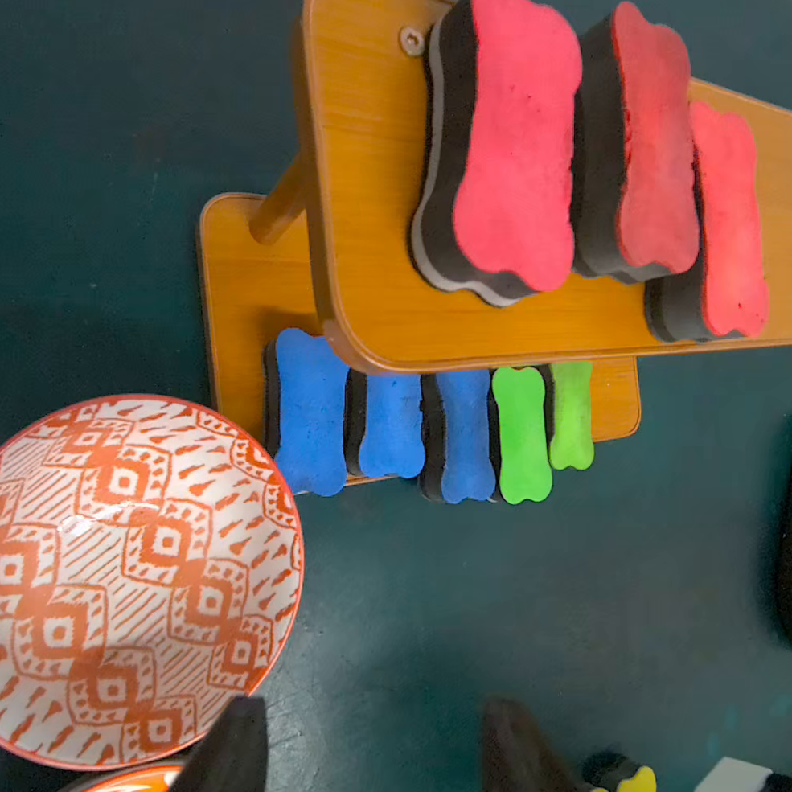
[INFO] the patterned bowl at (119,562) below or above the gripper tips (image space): above
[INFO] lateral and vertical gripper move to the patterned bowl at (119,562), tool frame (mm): 104 to the left, 57 down
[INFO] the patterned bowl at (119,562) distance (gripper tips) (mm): 161
